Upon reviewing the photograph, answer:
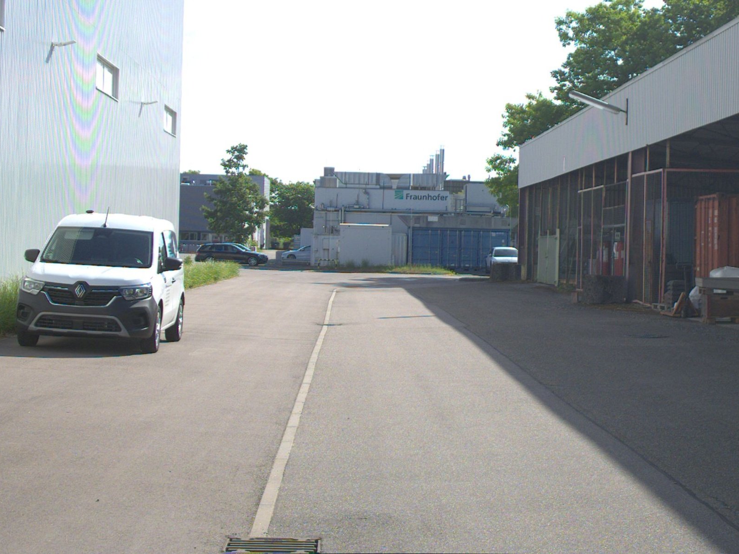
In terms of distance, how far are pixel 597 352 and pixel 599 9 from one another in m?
55.7

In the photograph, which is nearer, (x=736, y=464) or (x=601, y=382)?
(x=736, y=464)

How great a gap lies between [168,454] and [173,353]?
933 cm

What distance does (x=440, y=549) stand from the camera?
325 inches

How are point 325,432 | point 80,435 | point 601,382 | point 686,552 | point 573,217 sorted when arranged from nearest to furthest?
point 686,552 < point 80,435 < point 325,432 < point 601,382 < point 573,217

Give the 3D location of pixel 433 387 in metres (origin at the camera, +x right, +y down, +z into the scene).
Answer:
(0.70, 1.18, 17.13)

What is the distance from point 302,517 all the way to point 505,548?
1592 millimetres

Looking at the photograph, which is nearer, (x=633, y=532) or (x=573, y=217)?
(x=633, y=532)

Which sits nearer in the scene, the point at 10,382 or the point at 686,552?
the point at 686,552

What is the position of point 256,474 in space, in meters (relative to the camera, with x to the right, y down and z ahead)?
(-0.77, 1.33, 10.73)

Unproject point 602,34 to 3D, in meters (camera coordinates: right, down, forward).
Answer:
(11.30, -11.64, 76.45)

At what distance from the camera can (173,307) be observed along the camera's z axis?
21053 millimetres

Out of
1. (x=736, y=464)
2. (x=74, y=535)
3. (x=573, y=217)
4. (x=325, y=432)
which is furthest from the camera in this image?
(x=573, y=217)

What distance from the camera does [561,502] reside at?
31.3 ft

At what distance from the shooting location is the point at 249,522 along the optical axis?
902cm

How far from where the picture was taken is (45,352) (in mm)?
19645

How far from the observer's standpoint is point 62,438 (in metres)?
12.1

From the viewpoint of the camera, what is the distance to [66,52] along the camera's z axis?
38.0 m

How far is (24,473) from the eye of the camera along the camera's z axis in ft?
33.7

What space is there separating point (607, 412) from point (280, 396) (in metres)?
3.42

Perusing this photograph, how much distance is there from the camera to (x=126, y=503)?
946 cm

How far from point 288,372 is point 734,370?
5.35 metres

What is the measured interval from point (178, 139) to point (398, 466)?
166 ft
